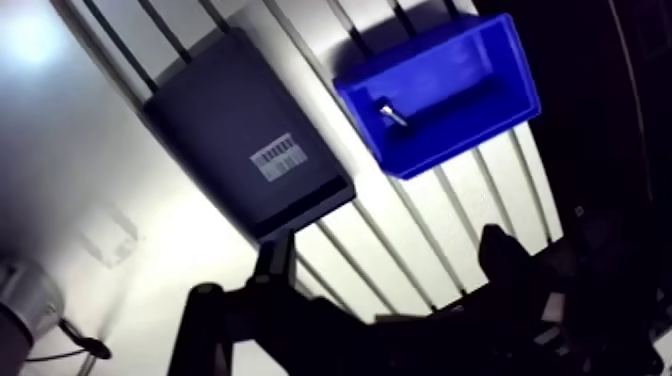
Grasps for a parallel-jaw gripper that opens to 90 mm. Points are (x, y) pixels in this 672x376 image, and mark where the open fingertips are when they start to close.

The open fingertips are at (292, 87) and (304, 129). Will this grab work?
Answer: No

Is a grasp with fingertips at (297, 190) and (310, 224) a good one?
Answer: Yes

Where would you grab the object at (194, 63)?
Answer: [[289, 117], [309, 103]]

